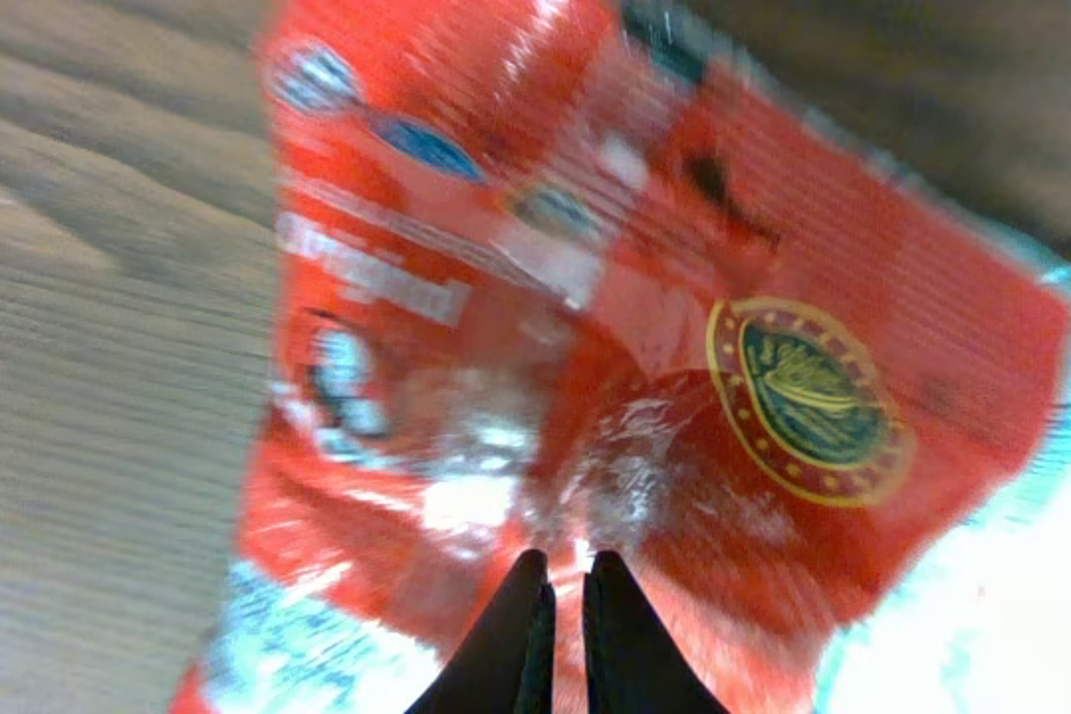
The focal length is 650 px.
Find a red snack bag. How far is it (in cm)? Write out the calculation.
Pixel: (657, 346)
Endpoints: (276, 340), (1035, 442)
Size in pixels = √((1035 - 276)² + (442 - 340)²) = 766 px
Physical size ≈ 13.5 cm
Depth = focal length × physical size / size in pixels = 650 × 13.5 / 766 = 11.5 cm
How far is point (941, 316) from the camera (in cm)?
10.6
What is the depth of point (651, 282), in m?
0.11
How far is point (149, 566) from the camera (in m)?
0.14
